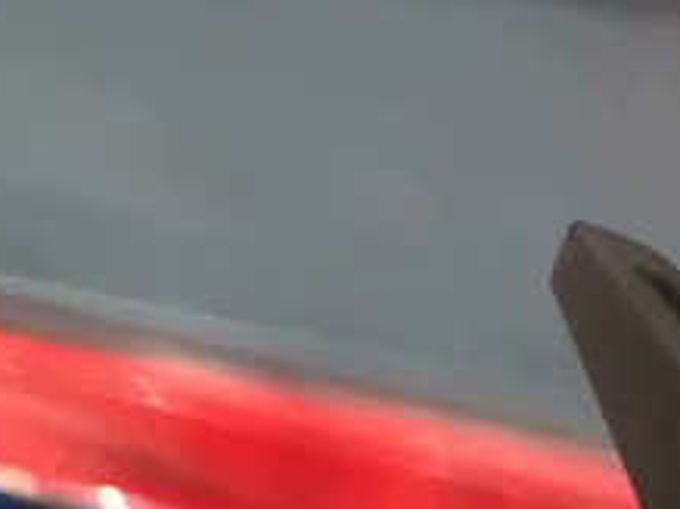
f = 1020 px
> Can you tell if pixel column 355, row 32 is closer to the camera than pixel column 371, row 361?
no
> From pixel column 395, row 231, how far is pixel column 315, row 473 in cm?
approximately 5.8 centimetres
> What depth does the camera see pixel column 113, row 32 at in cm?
approximately 26.4 centimetres
